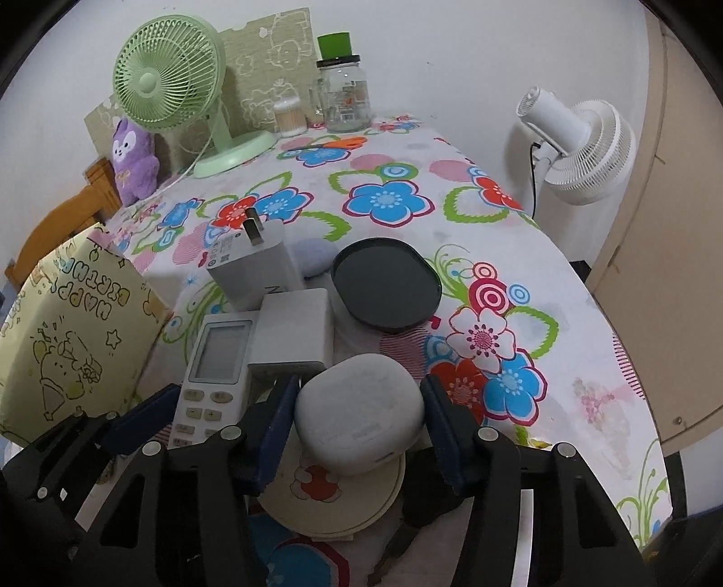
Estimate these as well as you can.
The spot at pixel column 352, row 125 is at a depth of 0.397 m.
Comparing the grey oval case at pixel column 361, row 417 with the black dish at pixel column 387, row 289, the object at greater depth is the black dish.
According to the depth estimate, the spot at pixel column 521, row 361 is 0.132 m from the camera.
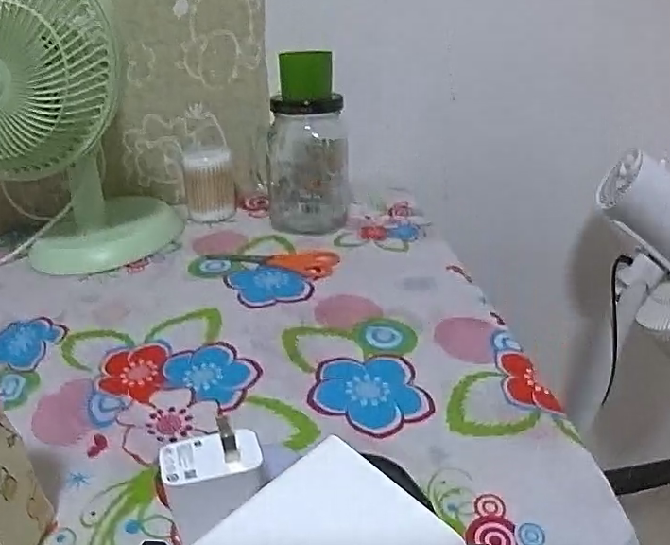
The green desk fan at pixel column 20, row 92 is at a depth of 0.422 m.
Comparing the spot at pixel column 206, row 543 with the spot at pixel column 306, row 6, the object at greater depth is the spot at pixel column 306, row 6.
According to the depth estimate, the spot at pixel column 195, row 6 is 0.619 m from the camera.
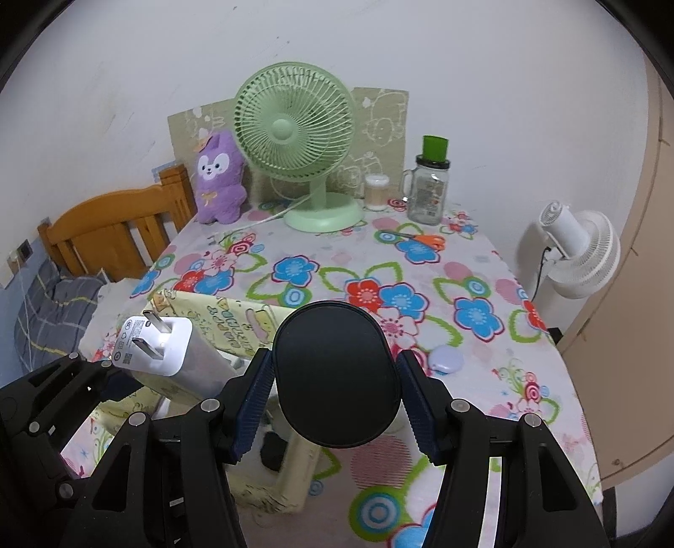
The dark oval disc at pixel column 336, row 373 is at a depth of 0.113 m.
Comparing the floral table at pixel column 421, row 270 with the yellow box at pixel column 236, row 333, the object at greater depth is the floral table.
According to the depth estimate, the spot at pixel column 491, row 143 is 0.505 m from the camera.
